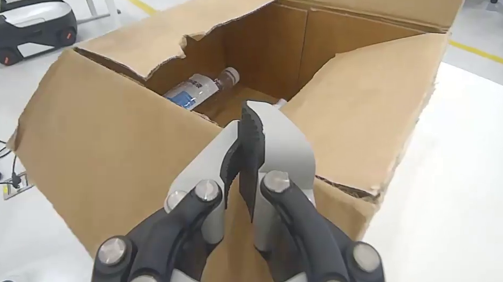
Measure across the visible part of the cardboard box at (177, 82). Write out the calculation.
Real size ≈ 34.6 cm
Endpoints: (35, 91), (437, 68)
Size in pixels = sqrt((437 - 35)^2 + (91 - 68)^2) = 403 px
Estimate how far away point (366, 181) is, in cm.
12.0
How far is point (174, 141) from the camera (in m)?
0.16
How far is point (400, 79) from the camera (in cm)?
18.6
